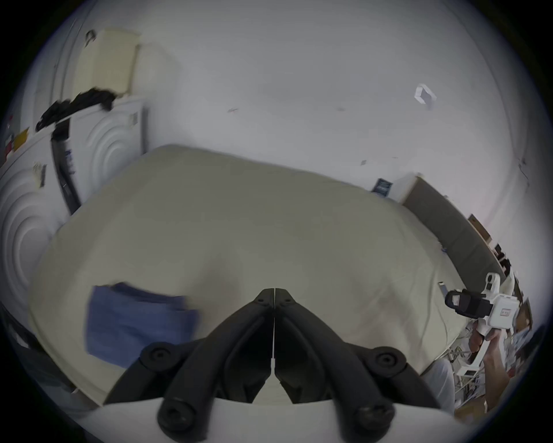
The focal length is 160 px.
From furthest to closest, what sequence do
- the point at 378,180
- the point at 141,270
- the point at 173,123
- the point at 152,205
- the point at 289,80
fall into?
the point at 378,180 → the point at 173,123 → the point at 289,80 → the point at 152,205 → the point at 141,270

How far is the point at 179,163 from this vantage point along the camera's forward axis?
66.7cm

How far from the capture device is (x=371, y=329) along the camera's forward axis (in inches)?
12.19

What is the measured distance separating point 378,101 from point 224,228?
122.0 cm

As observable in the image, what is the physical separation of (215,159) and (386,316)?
0.990 metres

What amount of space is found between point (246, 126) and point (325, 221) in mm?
754

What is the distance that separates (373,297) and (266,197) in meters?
0.514

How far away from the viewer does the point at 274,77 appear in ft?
2.297

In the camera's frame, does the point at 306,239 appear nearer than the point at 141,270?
No

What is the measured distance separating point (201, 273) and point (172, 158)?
675mm

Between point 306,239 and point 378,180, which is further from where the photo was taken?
point 378,180

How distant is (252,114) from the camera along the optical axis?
2.762 ft

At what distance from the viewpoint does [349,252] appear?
0.514 metres

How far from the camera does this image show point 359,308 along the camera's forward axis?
354 mm

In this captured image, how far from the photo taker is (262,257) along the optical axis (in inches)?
16.05

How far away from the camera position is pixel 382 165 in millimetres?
1076

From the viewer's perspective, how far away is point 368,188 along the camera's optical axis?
3.986 ft

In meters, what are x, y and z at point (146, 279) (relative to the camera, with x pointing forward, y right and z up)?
(0.269, -0.285, -0.124)

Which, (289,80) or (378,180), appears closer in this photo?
(289,80)

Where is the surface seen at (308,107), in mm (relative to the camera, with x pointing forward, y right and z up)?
(826, 193, 699)

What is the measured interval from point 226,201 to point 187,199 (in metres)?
0.138

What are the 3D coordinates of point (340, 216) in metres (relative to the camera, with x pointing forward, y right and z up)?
(0.681, 0.277, 0.027)

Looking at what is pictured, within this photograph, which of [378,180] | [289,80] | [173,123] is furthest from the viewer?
[378,180]
